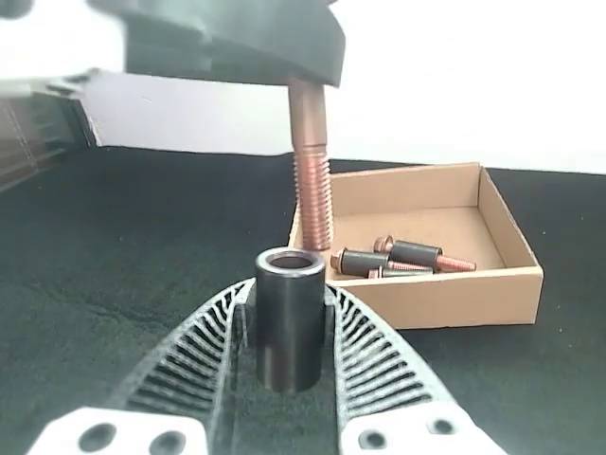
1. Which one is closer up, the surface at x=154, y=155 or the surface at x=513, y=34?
The surface at x=513, y=34.
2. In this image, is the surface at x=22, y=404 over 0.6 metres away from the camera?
No.
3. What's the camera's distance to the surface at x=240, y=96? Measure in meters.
0.570 metres.
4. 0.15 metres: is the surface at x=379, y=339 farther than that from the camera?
No.
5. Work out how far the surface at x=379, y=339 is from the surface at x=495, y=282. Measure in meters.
0.208 metres.
